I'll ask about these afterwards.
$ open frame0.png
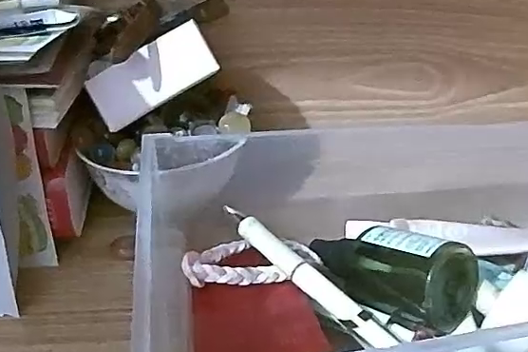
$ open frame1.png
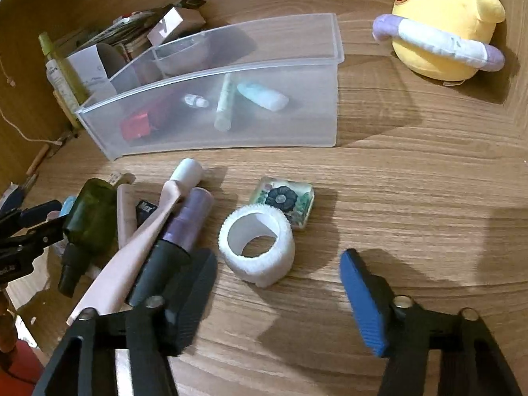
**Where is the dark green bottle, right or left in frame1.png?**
left

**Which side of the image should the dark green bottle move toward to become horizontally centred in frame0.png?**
left

